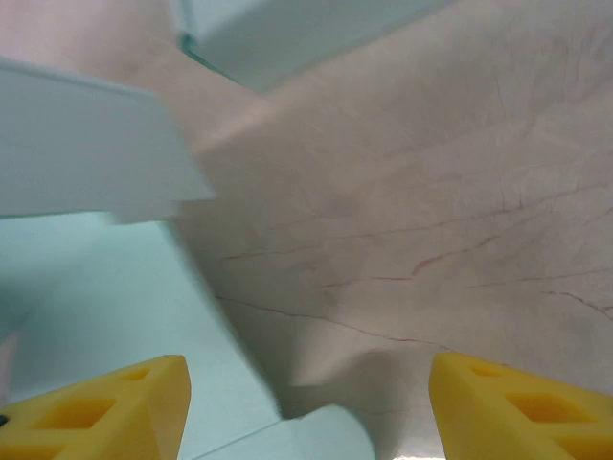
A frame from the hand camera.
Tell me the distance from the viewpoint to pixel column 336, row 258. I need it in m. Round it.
about 0.14m
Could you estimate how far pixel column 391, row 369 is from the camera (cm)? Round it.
about 13cm
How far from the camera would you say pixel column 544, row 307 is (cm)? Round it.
about 11cm
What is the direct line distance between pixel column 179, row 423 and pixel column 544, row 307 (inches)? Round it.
about 4in
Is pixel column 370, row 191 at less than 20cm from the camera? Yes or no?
yes
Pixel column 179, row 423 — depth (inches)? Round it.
about 3in
